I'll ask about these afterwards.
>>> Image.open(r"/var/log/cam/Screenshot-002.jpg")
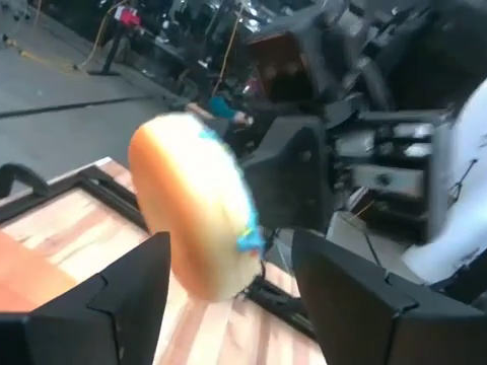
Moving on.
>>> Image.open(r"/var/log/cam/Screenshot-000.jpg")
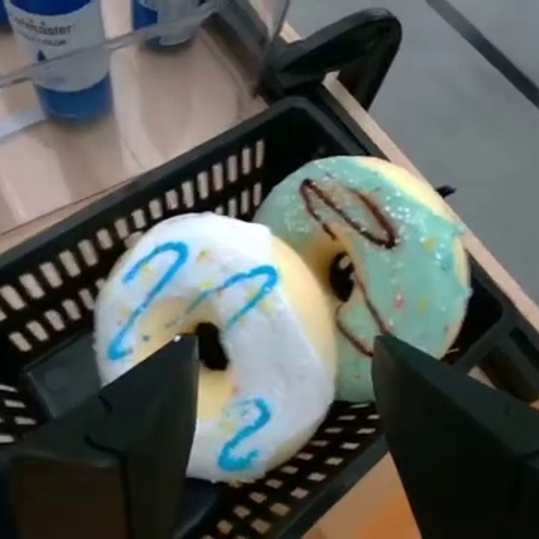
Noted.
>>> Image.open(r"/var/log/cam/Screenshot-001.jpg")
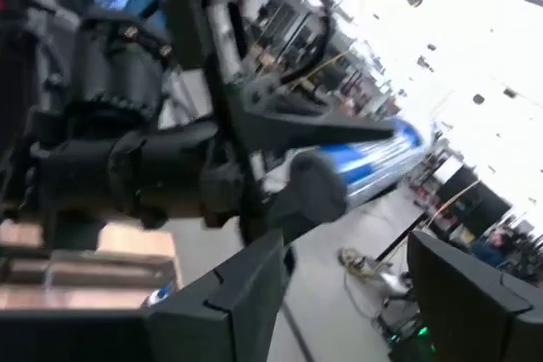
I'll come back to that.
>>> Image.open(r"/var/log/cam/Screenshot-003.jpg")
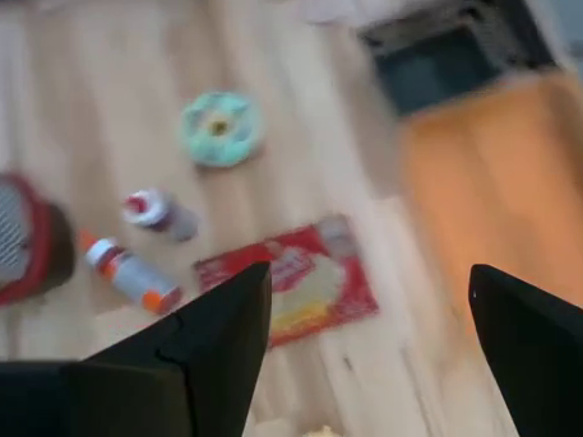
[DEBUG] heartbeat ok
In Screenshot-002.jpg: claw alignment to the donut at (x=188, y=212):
1.7 cm to the left, 0.1 cm up.
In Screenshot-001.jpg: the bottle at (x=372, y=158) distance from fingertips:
6.1 cm.
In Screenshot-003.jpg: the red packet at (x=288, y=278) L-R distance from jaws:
5.5 cm to the left.
